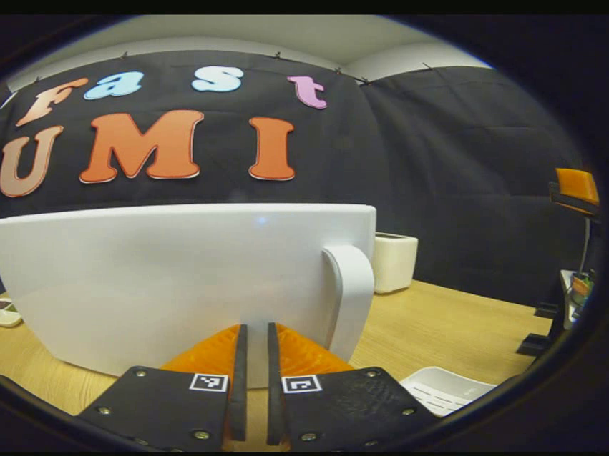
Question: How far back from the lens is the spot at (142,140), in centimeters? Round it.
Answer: 53 cm

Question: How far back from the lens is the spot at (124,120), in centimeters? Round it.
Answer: 49 cm

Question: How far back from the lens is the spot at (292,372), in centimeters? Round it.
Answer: 8 cm

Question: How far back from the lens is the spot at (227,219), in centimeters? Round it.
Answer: 13 cm

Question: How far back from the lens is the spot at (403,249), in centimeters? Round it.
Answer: 46 cm

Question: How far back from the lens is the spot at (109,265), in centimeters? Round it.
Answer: 10 cm

